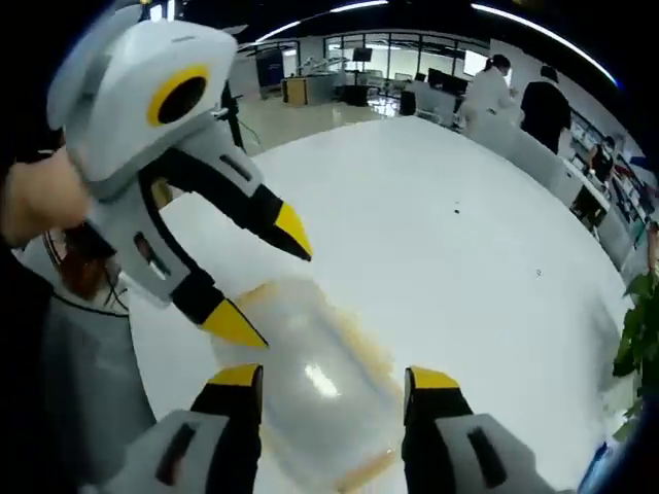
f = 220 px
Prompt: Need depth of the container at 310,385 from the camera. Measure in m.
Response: Close to 0.201 m.

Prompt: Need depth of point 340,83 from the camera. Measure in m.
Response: Close to 3.251 m.

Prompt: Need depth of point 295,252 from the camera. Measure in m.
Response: Close to 0.168 m.

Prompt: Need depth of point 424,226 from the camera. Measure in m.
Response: Close to 0.331 m.

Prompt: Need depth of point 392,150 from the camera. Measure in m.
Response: Close to 0.510 m.

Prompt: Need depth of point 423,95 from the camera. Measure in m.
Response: Close to 1.504 m.

